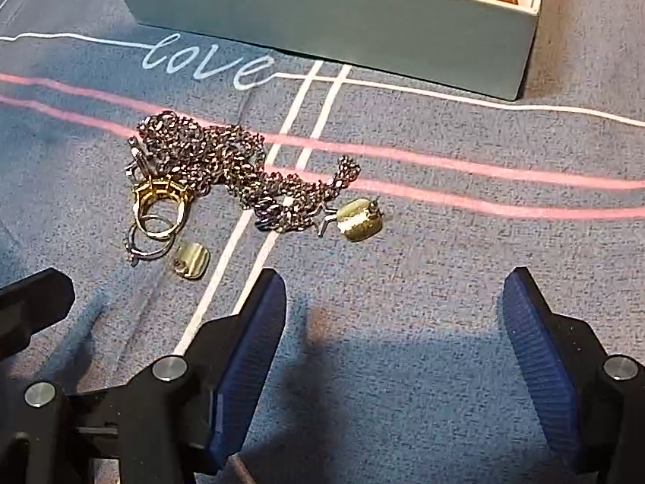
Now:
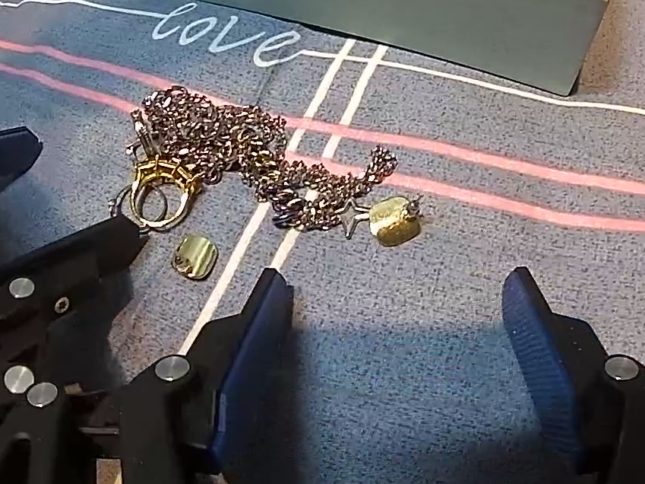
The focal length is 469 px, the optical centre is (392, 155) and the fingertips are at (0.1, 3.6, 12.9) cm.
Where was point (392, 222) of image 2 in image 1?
[357, 221]
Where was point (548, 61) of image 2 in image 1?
[492, 71]
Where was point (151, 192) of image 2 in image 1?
[150, 207]
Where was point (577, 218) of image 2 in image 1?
[521, 210]
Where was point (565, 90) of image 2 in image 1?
[512, 96]
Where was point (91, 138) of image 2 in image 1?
[93, 161]
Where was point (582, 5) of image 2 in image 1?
[515, 21]
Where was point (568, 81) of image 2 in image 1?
[513, 87]
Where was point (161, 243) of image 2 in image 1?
[160, 250]
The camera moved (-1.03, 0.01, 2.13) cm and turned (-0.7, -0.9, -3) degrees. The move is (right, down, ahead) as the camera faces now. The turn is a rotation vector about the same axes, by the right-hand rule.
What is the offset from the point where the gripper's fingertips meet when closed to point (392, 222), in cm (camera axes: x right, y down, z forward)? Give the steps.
Same point in image 1: (357, 221)
Lens distortion: small
Without the rotation = (357, 221) rotated by (0.7, 0.9, 3) degrees = (361, 213)
Parallax in x = 361 - 392 = -31 px
Pixels from centre = 361 - 392 = -31 px
Depth = (focal length * move right - pixels from centre * move ahead) / parallax = (469 * (-1.03) - (-31) * 2.13) / (-31) = (-483.07 - (-66.03)) / (-31) = -417.04 / (-31) = 13.5 cm
Right of the camera = (x - centre x) * depth / focal length = (392 - 392) * 13.5 / 469 = 0.0 cm
Down from the camera = (y - centre y) * depth / focal length = (222 - 155) * 13.5 / 469 = 1.9 cm
From the fingertips = (right, down, depth) - fingertips = (0.0, 1.9, 13.5) - (0.1, 3.6, 12.9) = (-0.1, -1.7, 0.6) cm
Between the fingers? maybe
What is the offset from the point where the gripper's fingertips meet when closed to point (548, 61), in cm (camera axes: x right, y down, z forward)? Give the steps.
Same point in image 1: (492, 71)
Lens distortion: too large to triangulate
Estimated depth ~ 14.7 cm
Right of the camera ~ 5.2 cm
Down from the camera ~ -3.1 cm
From the fingertips = (right, down, depth) - fingertips = (5.2, -3.1, 14.7) - (0.1, 3.6, 12.9) = (5.1, -6.7, 1.8) cm
Between the fingers? no
